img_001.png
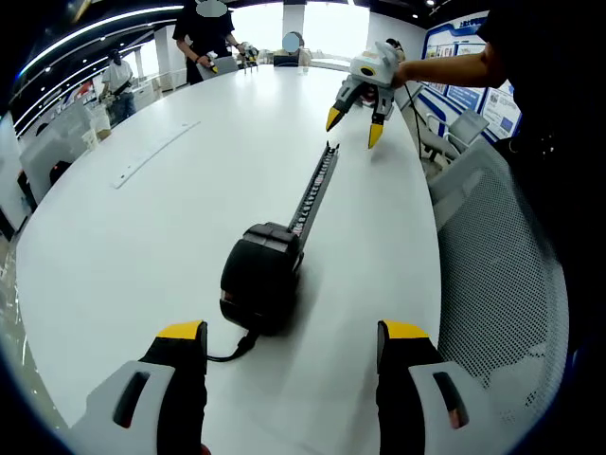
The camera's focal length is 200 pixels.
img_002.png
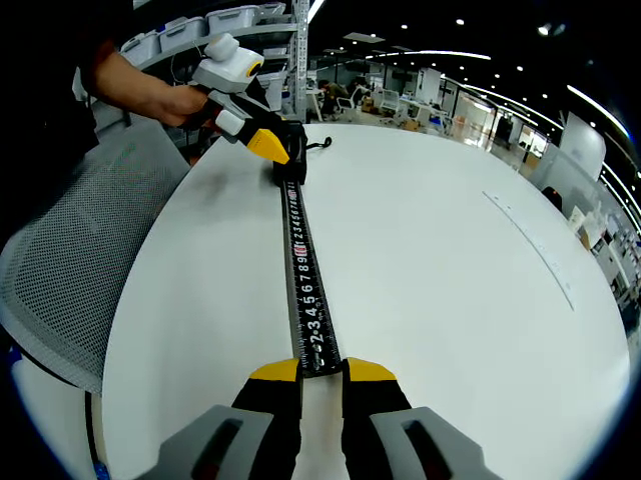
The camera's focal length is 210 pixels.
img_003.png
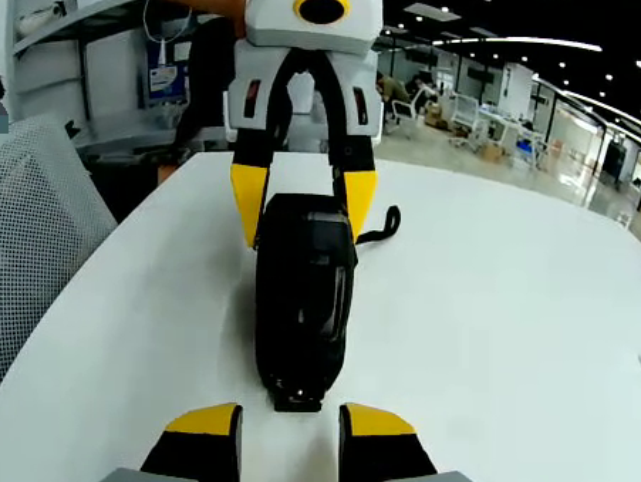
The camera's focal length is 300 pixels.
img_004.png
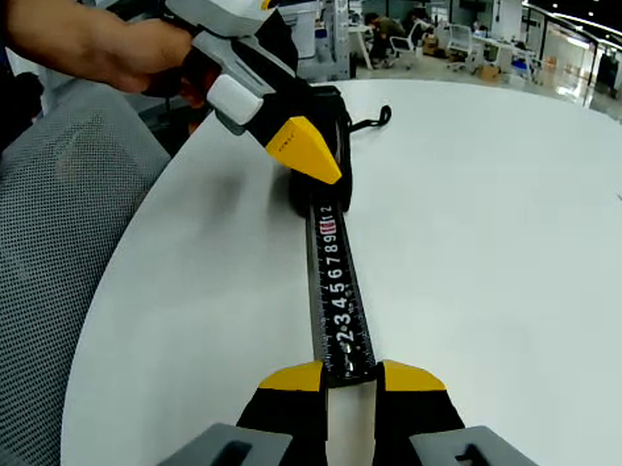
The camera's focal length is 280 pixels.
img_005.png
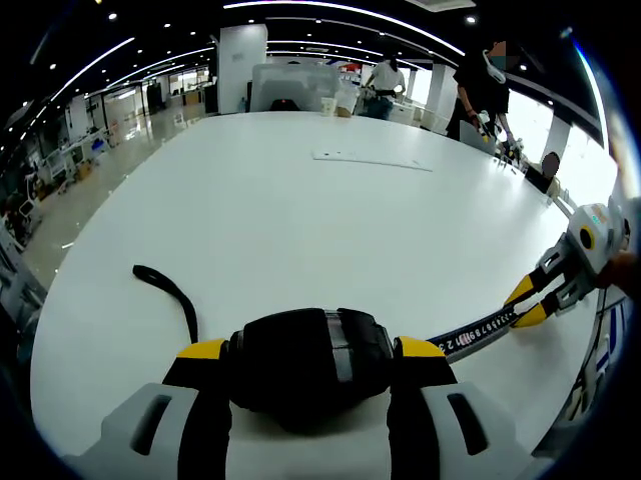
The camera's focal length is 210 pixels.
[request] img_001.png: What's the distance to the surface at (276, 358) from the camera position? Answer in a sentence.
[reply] Relative to the camera, the surface at (276, 358) sits at a depth of 15.7 centimeters.
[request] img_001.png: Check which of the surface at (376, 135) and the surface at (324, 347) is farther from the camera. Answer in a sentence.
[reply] Ranking the surface at (376, 135) and the surface at (324, 347) by depth, the farther comes out as the surface at (376, 135).
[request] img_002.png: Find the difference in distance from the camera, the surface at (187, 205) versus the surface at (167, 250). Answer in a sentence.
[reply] The extra depth of the surface at (187, 205) over the surface at (167, 250) is 6.0 centimeters.
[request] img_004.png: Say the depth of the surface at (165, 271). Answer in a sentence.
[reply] The camera sees the surface at (165, 271) at a depth of 19.1 centimeters.
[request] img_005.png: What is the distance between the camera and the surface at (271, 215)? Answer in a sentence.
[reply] Looking through the camera, the surface at (271, 215) is about 26.4 centimeters away.
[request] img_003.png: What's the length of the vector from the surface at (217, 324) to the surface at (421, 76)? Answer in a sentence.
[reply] The vector from the surface at (217, 324) to the surface at (421, 76) has a length of 578.0 centimeters.
